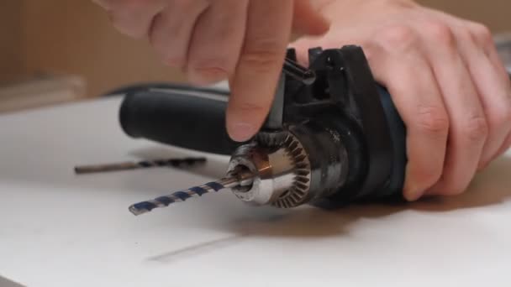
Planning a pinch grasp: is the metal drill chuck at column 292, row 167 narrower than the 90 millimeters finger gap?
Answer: Yes
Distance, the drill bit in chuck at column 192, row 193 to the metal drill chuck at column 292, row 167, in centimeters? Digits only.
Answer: 5.7
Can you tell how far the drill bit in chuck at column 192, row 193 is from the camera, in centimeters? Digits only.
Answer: 58.6
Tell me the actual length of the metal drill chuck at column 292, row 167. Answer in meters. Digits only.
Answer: 0.067
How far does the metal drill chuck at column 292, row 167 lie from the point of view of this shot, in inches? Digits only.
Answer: 23.2
